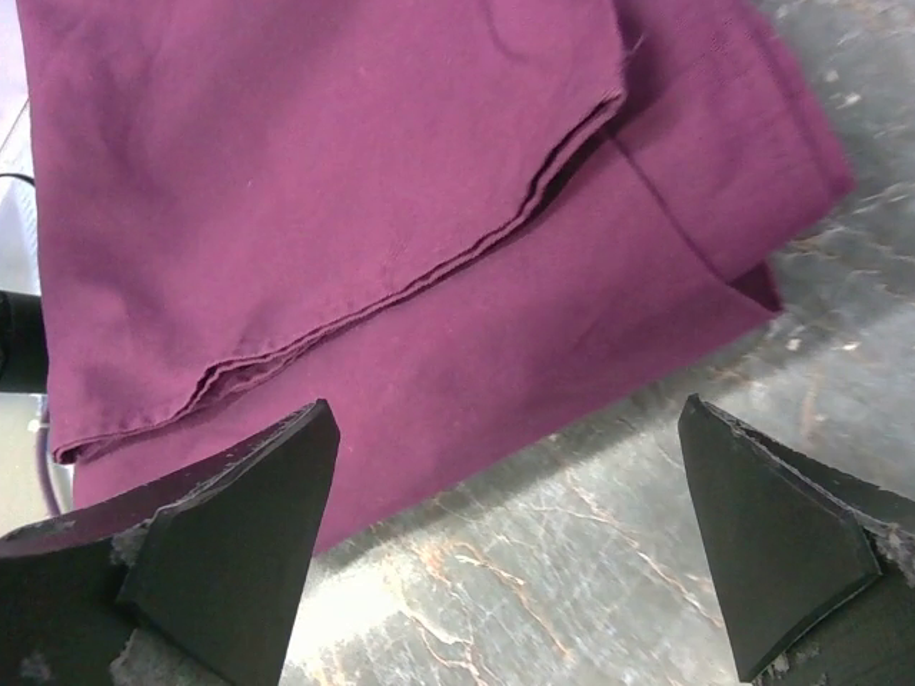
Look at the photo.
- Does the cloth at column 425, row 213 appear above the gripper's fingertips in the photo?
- Yes.
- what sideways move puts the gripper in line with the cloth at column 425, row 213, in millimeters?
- Probably 25 millimeters left.
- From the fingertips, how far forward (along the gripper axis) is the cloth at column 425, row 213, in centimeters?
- 6.9 centimeters more.
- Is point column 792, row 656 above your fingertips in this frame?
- No.
